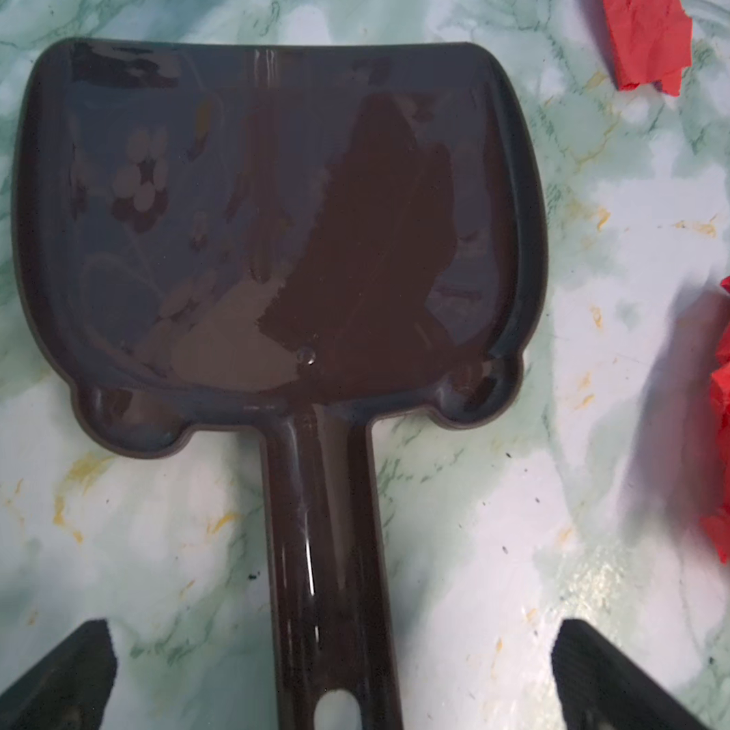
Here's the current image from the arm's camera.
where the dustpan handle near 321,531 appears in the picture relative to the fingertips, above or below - above
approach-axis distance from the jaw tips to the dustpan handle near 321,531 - 0.03 m
